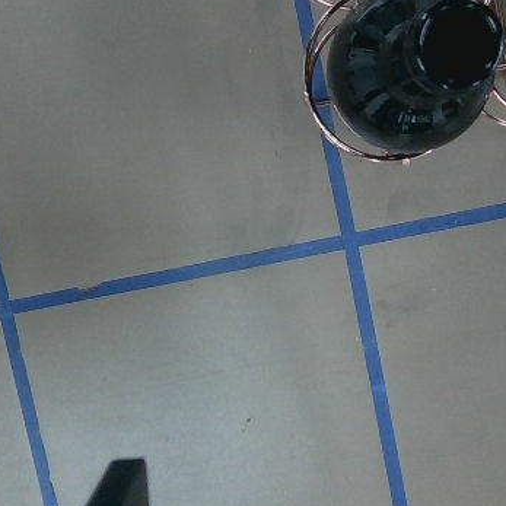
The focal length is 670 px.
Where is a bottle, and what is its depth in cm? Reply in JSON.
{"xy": [417, 51], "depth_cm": 19.2}
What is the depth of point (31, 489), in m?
0.481
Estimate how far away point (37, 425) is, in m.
0.476
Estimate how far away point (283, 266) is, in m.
0.457
